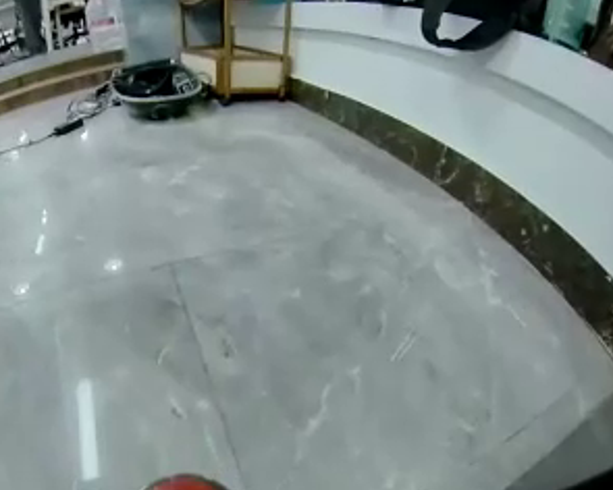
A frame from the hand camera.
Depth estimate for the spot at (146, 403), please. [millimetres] 274 millimetres.
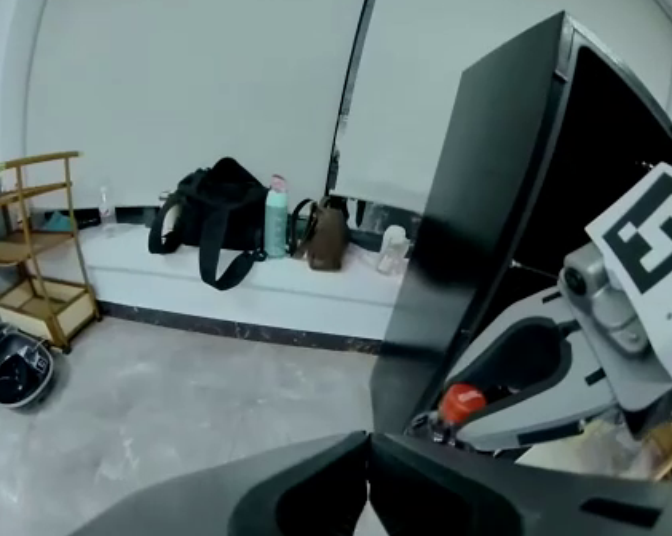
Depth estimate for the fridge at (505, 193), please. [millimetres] 303 millimetres.
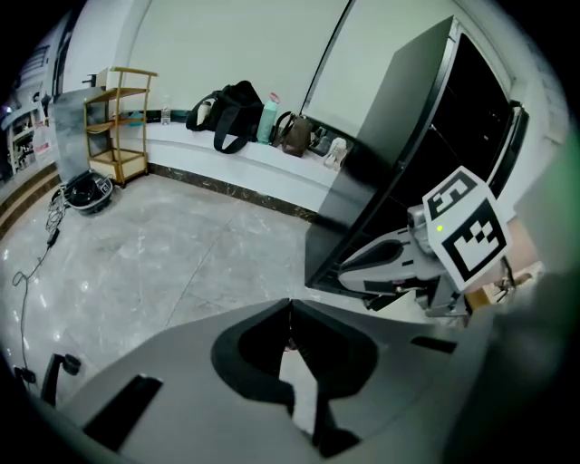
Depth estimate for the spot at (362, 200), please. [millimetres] 359 millimetres.
